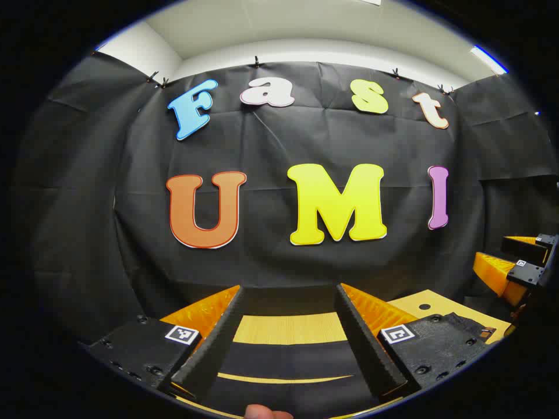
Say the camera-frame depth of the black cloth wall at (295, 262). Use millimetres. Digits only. 588
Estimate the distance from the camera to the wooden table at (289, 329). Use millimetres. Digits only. 531
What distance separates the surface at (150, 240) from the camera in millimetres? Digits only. 577
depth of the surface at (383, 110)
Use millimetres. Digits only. 547
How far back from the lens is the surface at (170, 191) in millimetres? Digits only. 595
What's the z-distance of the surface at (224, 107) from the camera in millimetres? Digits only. 580
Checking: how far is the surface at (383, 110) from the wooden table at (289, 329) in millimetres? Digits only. 991
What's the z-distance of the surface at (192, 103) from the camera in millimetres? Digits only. 581
